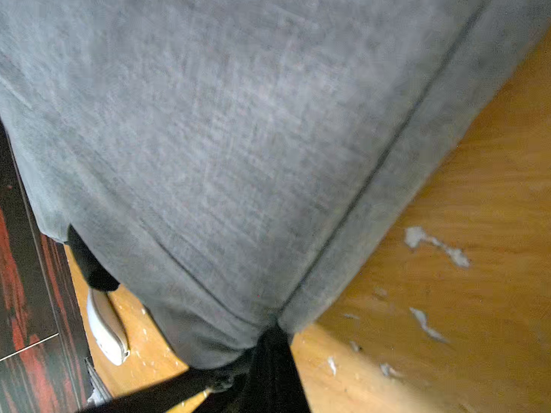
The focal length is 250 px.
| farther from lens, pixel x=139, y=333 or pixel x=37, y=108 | pixel x=139, y=333 |
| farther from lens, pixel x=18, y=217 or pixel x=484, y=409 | pixel x=18, y=217 |
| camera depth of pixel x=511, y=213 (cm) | 6 |
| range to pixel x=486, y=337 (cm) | 7 |
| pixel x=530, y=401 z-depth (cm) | 7 |
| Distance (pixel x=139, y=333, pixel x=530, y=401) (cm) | 31 |
